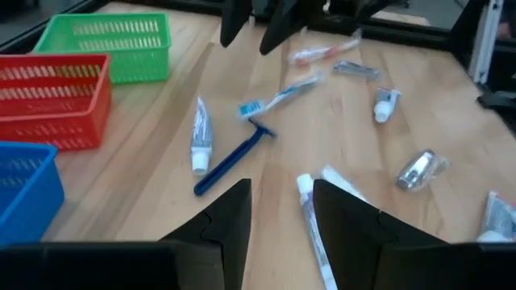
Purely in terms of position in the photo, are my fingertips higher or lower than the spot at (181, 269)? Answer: higher
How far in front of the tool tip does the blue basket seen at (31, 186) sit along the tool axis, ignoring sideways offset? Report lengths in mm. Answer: 67
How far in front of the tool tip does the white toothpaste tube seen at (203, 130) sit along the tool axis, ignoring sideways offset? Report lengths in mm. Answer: 178
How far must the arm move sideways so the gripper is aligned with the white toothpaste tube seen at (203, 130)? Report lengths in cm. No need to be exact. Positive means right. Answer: -7
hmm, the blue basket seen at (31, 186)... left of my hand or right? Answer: left
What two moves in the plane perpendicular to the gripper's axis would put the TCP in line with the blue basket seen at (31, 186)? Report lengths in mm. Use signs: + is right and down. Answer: (-174, 34)
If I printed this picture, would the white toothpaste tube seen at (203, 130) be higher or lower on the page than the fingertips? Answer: higher
